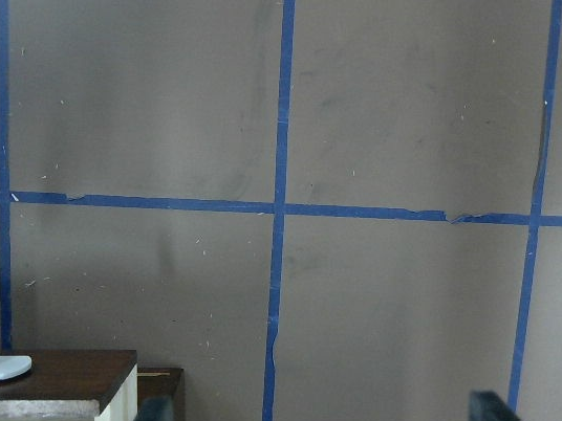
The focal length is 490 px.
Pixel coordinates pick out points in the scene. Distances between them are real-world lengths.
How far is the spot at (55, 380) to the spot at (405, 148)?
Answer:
33.3cm.
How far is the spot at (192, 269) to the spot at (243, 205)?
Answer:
7.5cm.
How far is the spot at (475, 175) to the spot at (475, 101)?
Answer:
6.6cm.
